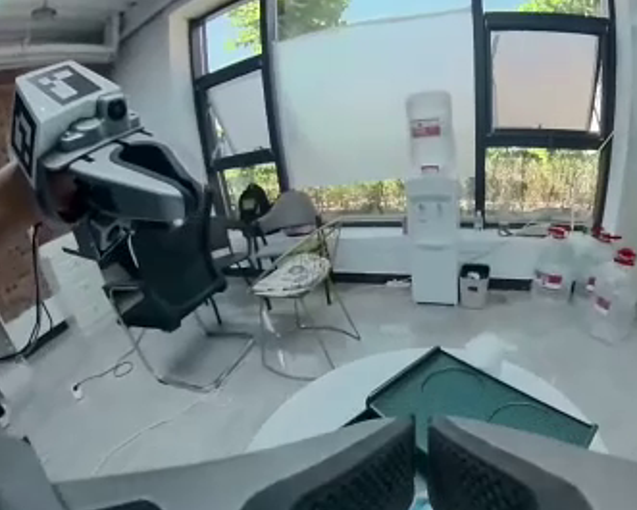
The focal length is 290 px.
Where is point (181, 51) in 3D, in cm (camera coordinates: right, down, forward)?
(-157.5, -211.2, 283.0)

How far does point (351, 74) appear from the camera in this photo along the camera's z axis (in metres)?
2.26

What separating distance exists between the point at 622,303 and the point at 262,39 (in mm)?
3485

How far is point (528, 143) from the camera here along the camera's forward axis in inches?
68.08

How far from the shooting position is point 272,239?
8.909 feet

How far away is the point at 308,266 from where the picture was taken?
5.489 ft

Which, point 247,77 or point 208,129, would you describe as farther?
point 208,129

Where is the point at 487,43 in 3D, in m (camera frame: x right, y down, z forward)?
(1.111, -1.613, 1.624)

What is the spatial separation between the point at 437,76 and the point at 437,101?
0.64 m

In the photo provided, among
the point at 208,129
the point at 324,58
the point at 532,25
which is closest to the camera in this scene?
the point at 532,25

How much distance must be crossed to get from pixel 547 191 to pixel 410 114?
129.0 centimetres

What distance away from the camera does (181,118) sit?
299.7cm

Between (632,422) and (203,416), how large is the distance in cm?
210.6

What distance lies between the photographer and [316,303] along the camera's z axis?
2344 mm

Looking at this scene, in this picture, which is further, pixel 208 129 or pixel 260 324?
pixel 208 129

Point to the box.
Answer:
[480,401]

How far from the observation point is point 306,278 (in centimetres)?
155.2

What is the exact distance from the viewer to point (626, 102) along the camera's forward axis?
3.440 ft
